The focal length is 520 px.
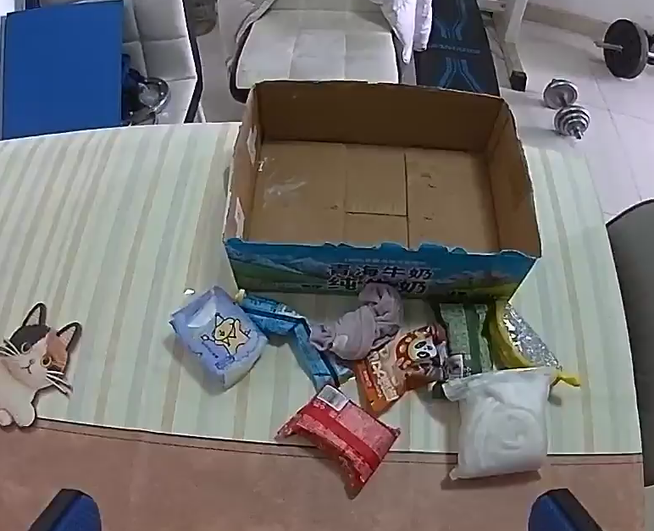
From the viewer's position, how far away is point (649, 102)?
6.665ft

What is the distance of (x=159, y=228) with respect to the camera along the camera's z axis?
67.3cm

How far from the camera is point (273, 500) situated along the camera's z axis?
50.5 cm

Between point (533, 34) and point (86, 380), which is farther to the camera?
point (533, 34)

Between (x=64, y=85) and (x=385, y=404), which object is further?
(x=64, y=85)

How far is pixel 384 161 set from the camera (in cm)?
73.2

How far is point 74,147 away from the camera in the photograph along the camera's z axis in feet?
2.46

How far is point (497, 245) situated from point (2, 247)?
0.69m

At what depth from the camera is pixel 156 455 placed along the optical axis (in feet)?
1.72

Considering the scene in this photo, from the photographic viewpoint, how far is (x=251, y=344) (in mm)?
569

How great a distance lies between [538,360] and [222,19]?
137.4 centimetres

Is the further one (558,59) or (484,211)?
(558,59)

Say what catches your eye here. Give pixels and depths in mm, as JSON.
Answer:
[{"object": "orange snack bag", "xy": [400, 370], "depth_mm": 565}, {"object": "red pack", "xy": [340, 434], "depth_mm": 522}, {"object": "grey cloth", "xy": [366, 319], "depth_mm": 578}, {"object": "light-blue tissue pack", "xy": [218, 338], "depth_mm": 576}, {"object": "green pack", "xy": [463, 332], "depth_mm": 579}, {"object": "white bag", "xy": [506, 425], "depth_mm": 502}]

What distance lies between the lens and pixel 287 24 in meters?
1.41

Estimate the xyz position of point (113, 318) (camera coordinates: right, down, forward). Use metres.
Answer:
(-0.263, 0.060, 0.606)

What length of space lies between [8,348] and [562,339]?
0.71 meters

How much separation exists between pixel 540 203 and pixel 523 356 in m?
0.26

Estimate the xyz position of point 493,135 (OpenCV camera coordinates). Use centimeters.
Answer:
(23.0, -18.6, 69.0)
